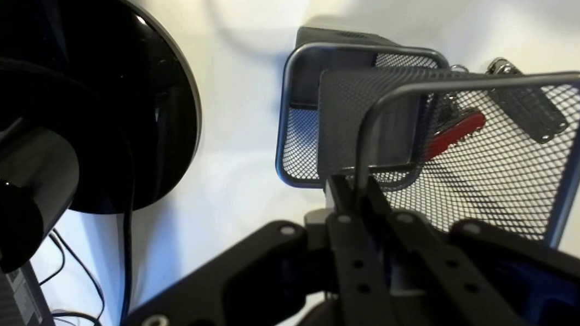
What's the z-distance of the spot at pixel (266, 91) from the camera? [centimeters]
35.3cm
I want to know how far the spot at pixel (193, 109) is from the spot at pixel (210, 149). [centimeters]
5.3cm
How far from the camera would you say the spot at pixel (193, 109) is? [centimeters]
33.8cm
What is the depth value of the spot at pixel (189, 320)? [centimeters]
8.6cm
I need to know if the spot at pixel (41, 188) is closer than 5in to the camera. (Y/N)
N
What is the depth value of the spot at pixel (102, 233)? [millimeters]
415mm
